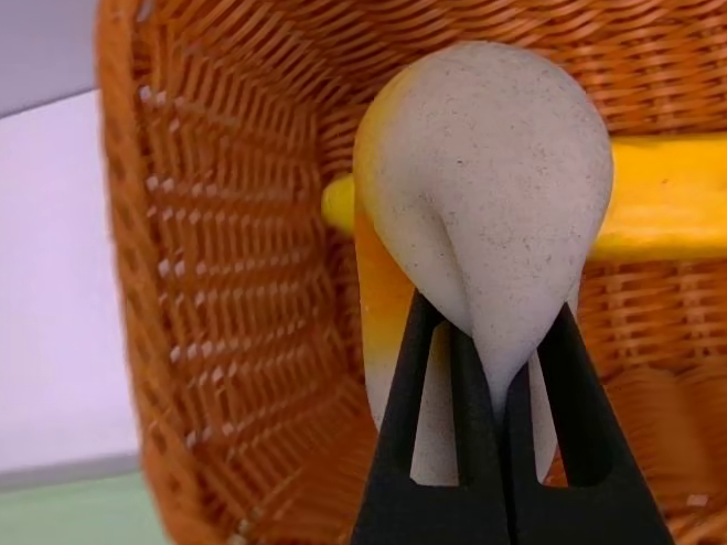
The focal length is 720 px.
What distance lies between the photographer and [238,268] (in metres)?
0.236

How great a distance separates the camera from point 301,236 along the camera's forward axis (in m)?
0.263

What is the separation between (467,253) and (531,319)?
12mm

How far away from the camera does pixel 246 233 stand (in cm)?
24.3

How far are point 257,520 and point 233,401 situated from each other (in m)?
0.037

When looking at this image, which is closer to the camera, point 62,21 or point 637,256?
point 637,256

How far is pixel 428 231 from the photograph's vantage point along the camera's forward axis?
99 millimetres

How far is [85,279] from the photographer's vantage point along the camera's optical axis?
325mm

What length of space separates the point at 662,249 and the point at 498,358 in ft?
0.444

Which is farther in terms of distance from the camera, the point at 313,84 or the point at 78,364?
the point at 78,364

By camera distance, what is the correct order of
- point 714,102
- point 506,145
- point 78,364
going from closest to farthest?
point 506,145, point 714,102, point 78,364

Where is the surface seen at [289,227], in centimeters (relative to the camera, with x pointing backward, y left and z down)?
(-26.0, 2.6, -1.6)

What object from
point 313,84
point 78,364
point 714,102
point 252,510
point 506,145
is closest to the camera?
point 506,145

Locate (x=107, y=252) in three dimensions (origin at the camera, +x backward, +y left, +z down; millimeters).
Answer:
(-322, 111, -9)

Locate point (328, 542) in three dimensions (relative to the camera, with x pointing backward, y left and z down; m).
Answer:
(-0.193, 0.009, 0.073)

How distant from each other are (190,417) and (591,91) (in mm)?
171

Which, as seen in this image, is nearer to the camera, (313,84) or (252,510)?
(252,510)

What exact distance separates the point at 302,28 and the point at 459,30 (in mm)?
54

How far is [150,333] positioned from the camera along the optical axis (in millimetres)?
205

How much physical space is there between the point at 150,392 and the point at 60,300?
147 mm

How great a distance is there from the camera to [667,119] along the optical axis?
0.239 meters

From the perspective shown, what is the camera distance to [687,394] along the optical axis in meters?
0.215

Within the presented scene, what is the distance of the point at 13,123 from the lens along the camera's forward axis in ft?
1.132
